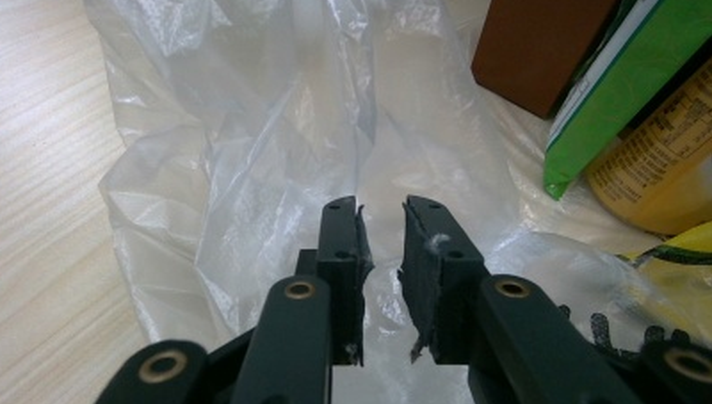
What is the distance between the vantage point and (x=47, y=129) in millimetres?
207

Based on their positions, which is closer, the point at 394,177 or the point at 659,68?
the point at 659,68

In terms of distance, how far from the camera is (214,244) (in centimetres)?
16.8

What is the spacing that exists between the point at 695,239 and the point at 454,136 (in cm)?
11.1

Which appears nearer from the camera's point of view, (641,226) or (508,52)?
(641,226)

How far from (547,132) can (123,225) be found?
8.82 inches

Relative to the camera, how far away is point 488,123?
8.47 inches

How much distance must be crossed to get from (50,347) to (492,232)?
0.19 metres

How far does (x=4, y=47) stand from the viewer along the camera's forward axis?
0.25 meters

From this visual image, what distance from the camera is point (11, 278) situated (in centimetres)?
16.0

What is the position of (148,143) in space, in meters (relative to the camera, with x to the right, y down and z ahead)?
(-0.109, -0.031, 0.201)

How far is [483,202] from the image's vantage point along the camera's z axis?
0.617 ft

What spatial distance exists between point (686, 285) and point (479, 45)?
0.495 feet

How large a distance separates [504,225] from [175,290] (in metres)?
0.15

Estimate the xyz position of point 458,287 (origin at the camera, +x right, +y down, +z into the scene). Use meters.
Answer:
(0.020, 0.017, 0.077)

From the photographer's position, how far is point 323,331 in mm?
60

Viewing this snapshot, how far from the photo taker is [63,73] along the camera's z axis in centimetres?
23.3

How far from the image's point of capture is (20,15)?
0.876ft

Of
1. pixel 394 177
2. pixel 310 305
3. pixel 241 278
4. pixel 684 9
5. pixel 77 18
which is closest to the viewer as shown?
pixel 310 305

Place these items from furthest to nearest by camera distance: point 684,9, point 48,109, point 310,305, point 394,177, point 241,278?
point 48,109, point 394,177, point 241,278, point 684,9, point 310,305

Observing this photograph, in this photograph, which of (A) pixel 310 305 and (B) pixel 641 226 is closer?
(A) pixel 310 305

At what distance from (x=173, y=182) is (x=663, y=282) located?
0.717ft

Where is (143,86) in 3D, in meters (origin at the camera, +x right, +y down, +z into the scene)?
(-0.125, -0.068, 0.224)
